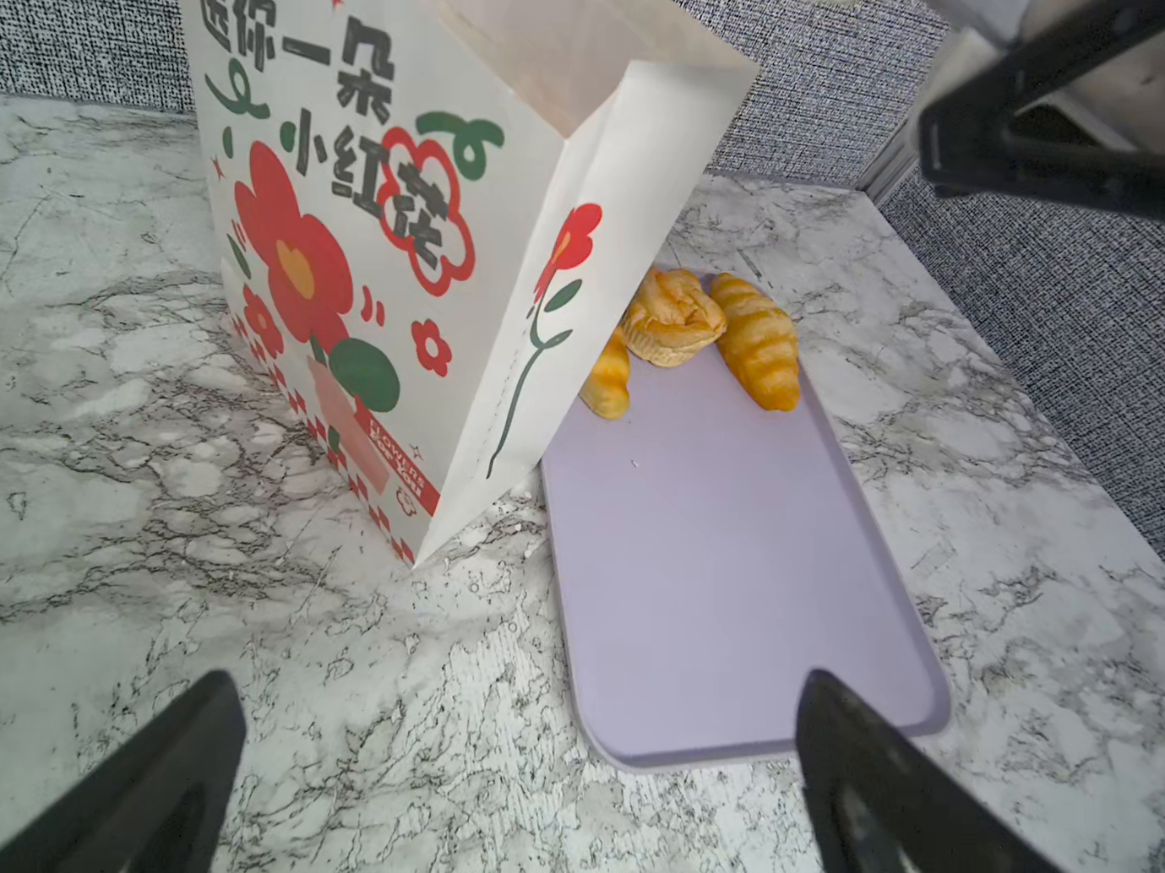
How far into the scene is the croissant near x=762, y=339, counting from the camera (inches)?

Roughly 19.0 in.

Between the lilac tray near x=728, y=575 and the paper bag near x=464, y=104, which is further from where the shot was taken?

I'd go with the lilac tray.

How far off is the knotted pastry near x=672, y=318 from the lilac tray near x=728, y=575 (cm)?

Roughly 18.5 cm.

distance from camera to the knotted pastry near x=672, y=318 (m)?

Approximately 0.457 m.

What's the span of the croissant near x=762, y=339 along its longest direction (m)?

Maybe 0.109 m.

